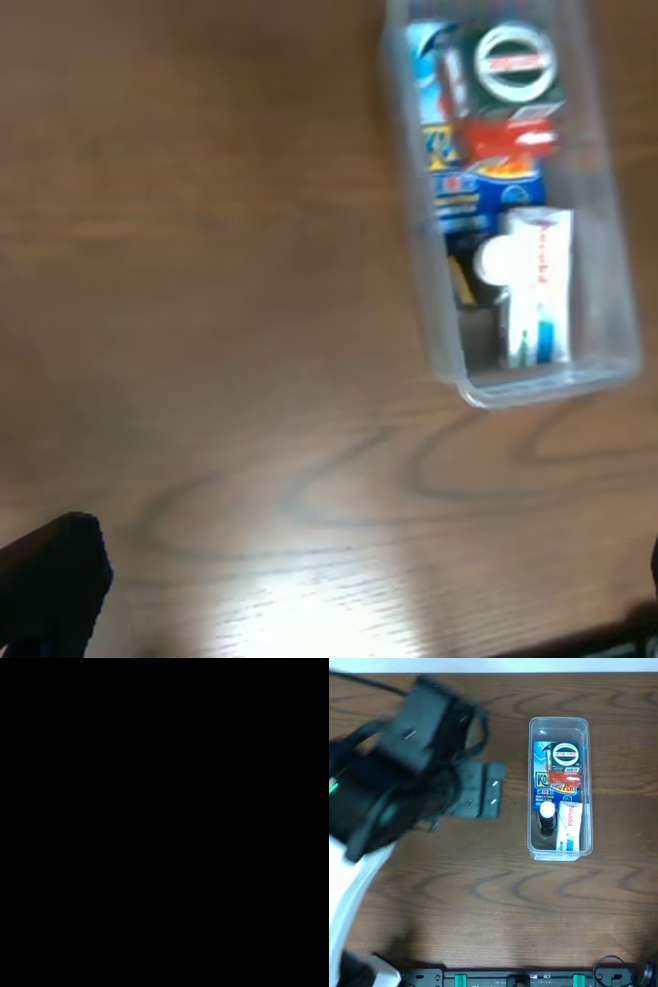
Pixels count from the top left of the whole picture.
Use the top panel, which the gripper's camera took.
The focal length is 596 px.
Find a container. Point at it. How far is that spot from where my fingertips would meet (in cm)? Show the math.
Where the fingertips would meet: pixel (360, 540), depth: about 9.5 cm
Container: pixel (621, 274), depth: about 41.4 cm
Ahead = object depth - fingertip depth = 41.4 - 9.5 = 31.9 cm
Right of the fingertips: about 18.0 cm
Down from the fingertips: about -7.2 cm
Distance = sqrt(ahead^2 + right^2 + down^2) = sqrt(31.9^2 + 18.0^2 + (-7.2)^2) = 37.3 cm
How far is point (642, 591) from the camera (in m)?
0.496
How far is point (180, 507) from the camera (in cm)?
44.8
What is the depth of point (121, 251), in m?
0.456
